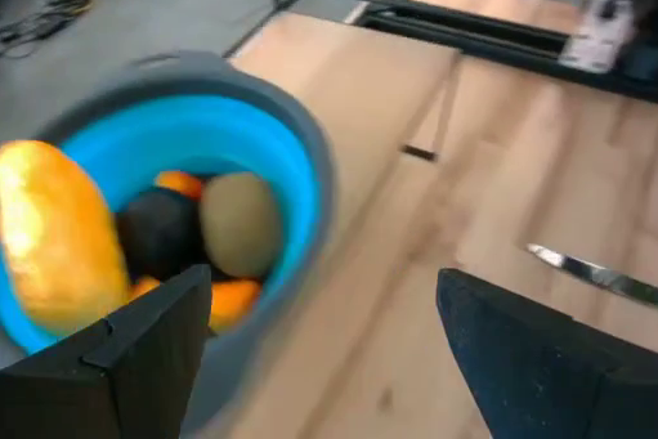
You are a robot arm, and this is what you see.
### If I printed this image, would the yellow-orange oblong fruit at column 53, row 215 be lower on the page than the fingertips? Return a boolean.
False.

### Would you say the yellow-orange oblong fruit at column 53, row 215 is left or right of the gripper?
The yellow-orange oblong fruit at column 53, row 215? left.

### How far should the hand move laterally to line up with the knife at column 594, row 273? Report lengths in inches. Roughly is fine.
11 inches right.

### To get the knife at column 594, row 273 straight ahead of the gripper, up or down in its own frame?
The gripper should go down.

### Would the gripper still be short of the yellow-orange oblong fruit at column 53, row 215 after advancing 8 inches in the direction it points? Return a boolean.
False

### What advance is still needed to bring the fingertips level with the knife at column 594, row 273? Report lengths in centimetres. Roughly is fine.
25 centimetres from the fingertips.

